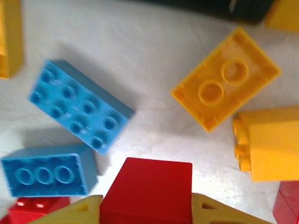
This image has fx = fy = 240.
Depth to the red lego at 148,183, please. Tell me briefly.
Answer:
Close to 0.083 m.
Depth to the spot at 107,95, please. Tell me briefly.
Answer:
Close to 0.156 m.
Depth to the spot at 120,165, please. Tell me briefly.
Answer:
Close to 0.173 m.
